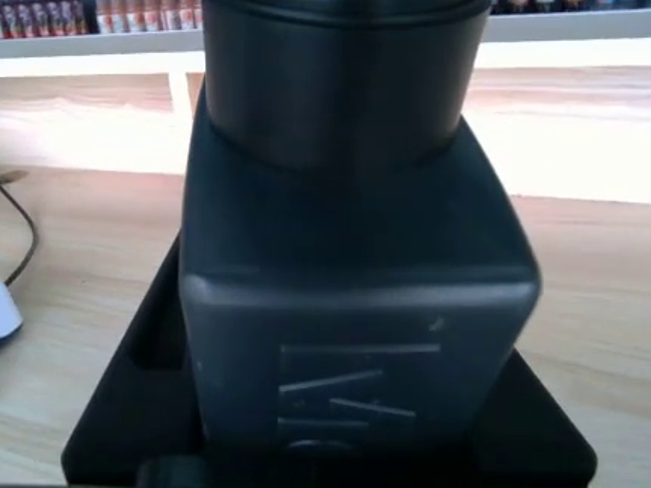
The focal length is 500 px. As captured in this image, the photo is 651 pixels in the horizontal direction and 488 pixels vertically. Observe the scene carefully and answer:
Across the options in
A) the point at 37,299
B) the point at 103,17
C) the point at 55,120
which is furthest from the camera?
the point at 103,17

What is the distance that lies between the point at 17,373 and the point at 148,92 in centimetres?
34.4

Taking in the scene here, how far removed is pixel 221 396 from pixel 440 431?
0.032 meters

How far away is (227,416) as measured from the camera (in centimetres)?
6.5

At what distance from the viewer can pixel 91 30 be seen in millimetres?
1957

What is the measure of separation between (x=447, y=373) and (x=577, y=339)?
13.32 inches

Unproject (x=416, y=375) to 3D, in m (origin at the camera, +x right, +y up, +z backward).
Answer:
(0.011, -0.016, -0.063)

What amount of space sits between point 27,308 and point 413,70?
17.01 inches

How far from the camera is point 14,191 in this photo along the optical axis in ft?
1.921

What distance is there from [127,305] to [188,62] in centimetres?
21.7

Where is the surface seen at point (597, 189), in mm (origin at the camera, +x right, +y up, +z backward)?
(251, 51, -492)

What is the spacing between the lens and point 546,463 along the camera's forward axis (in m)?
0.073

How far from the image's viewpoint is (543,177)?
497 millimetres

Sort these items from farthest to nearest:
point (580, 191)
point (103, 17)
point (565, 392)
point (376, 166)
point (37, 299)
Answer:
1. point (103, 17)
2. point (580, 191)
3. point (37, 299)
4. point (565, 392)
5. point (376, 166)

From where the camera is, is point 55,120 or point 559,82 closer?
point 559,82

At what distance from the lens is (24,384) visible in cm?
32.1

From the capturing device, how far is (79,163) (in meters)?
0.629

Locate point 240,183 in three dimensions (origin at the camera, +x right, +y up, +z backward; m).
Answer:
(-0.011, 0.008, -0.061)

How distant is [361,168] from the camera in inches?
2.46

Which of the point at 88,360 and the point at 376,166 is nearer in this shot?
the point at 376,166

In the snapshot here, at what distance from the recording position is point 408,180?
0.065 meters

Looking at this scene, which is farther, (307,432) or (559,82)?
(559,82)

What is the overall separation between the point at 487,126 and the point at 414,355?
1.504 feet
